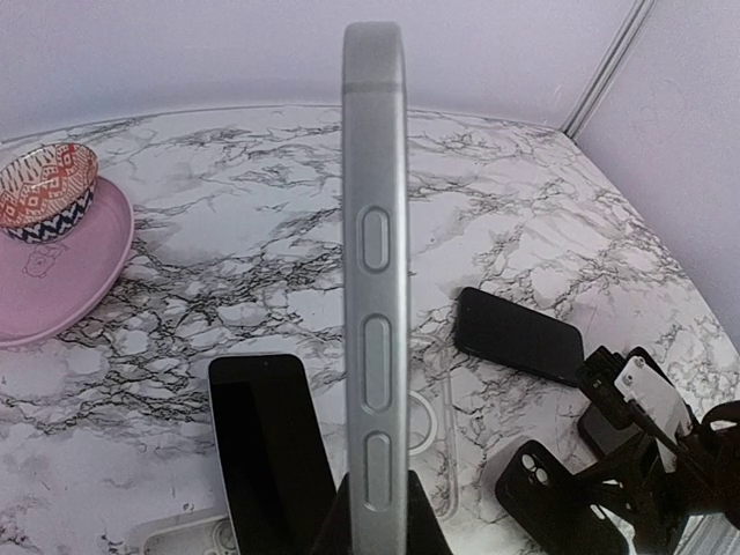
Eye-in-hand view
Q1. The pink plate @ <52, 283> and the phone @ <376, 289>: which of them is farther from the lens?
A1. The more distant is the pink plate.

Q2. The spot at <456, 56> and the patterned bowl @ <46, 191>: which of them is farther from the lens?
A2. The more distant is the spot at <456, 56>.

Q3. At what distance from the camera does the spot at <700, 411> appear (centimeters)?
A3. 36.6cm from the camera.

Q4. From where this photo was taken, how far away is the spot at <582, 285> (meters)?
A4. Maybe 0.440m.

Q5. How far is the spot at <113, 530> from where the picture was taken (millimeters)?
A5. About 175mm.

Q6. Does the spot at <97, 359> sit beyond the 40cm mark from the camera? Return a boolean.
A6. false

